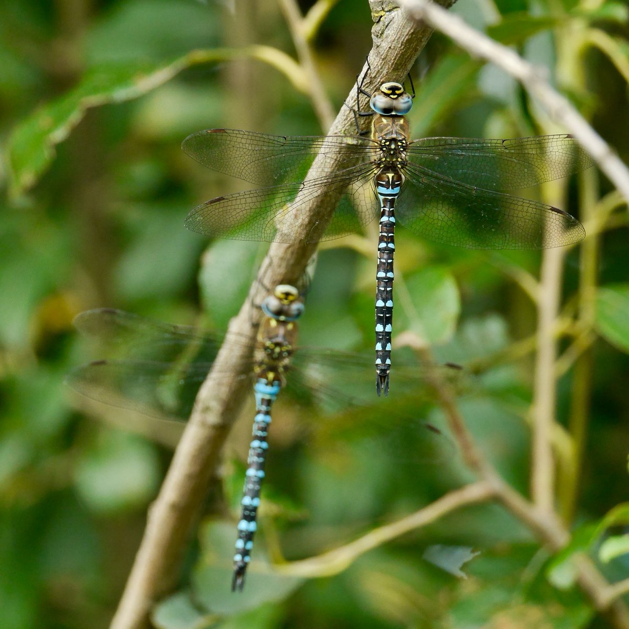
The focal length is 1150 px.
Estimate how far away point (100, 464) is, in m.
0.348
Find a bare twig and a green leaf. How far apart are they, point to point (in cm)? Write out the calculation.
Bare twig: at (546, 382), depth ≈ 27.0 cm
Green leaf: at (110, 91), depth ≈ 25.0 cm
Gap across the image ≈ 11.9 cm
Depth gap = 27.0 − 25.0 = 2.0 cm
Straight-line distance = √(gap across the image² + depth gap²) = √(11.9² + 2.0²) = 12.1 cm
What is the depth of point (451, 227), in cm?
25.5
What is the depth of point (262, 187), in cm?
24.9
